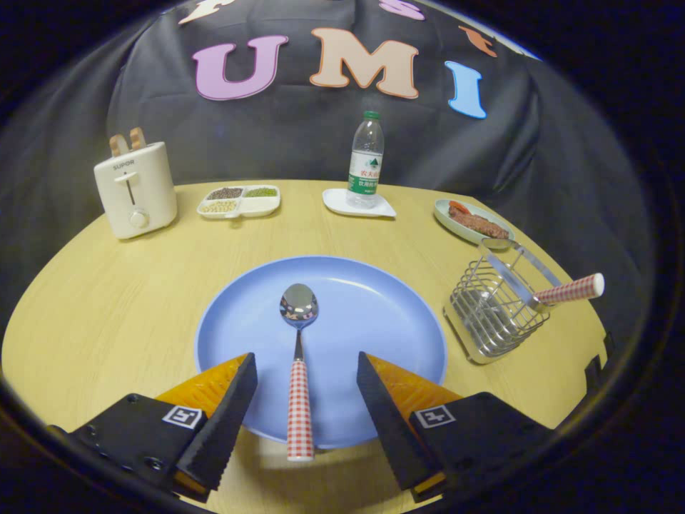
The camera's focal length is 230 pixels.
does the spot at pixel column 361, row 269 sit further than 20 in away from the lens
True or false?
False.
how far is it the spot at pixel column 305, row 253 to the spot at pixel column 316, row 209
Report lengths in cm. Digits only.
17.5
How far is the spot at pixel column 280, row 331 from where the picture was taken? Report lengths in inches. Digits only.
7.5
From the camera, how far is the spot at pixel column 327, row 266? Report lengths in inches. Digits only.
10.2
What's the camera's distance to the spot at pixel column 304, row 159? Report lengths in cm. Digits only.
66.5
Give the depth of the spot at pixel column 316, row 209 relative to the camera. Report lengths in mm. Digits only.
462
